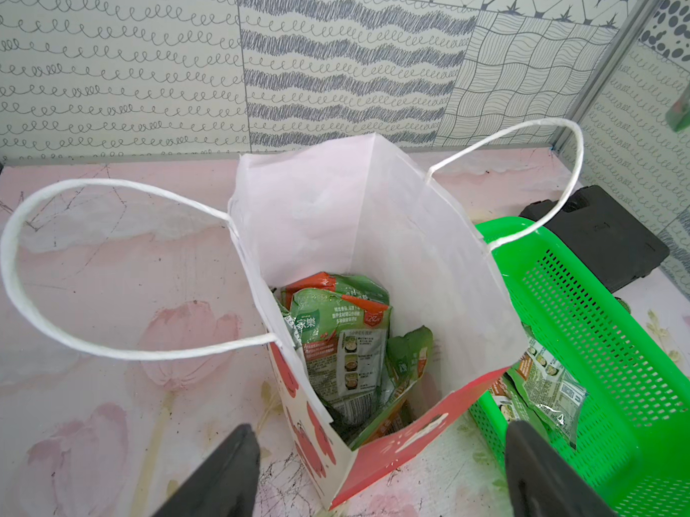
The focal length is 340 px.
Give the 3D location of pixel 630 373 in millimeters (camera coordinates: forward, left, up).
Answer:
(415, -381, -144)

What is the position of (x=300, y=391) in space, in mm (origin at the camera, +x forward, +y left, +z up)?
(194, 24, -69)

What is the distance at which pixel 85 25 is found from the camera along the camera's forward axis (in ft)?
1.609

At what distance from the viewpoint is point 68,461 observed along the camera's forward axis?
0.361 metres

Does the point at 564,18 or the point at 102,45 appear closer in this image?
the point at 102,45

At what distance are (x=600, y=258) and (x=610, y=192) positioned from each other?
0.380m

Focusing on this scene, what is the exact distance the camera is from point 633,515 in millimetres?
335

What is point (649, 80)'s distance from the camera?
0.660 metres

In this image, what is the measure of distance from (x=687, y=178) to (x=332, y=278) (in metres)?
0.771

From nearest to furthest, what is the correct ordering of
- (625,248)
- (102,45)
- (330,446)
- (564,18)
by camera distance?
(330,446) → (102,45) → (625,248) → (564,18)

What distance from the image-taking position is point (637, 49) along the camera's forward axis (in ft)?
2.209

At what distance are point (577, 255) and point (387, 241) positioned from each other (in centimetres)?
38.2

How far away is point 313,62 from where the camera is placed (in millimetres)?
587

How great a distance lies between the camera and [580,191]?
641mm

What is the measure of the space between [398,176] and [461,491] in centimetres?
33.3

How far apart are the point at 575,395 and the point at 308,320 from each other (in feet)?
1.142

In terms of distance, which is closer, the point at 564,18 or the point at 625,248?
the point at 625,248

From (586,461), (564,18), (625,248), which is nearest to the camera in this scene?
(586,461)

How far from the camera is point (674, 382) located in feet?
1.226

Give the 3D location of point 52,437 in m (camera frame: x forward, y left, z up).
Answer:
(0.372, 0.285, -0.165)

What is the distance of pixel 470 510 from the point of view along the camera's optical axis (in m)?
0.362

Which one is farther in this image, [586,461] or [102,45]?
[102,45]

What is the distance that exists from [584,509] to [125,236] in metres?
0.588
